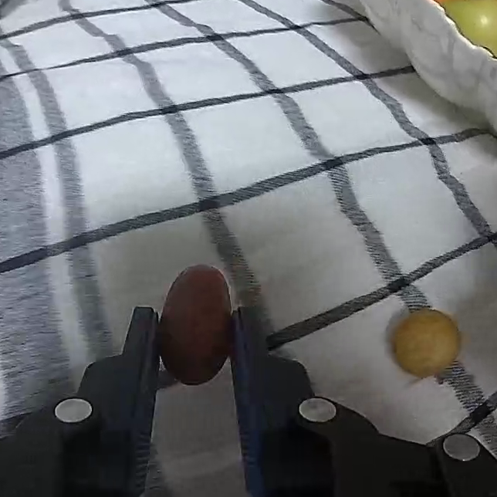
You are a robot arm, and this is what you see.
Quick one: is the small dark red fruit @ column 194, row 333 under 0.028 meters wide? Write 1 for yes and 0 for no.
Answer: 1
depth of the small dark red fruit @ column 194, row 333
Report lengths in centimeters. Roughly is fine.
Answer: 11 centimeters.
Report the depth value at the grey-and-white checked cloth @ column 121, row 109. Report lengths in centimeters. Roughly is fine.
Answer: 23 centimeters.
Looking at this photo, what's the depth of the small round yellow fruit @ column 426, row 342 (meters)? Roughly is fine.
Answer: 0.13 meters.
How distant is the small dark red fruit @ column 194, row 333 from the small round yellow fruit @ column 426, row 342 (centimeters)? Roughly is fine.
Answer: 8 centimeters.
